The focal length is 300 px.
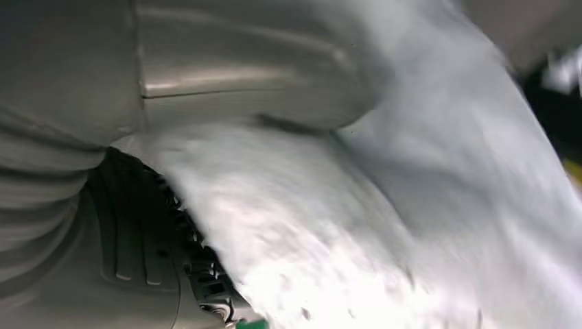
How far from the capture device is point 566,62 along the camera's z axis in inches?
13.59

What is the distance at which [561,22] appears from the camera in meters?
0.303

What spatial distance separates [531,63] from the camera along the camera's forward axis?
32.4cm
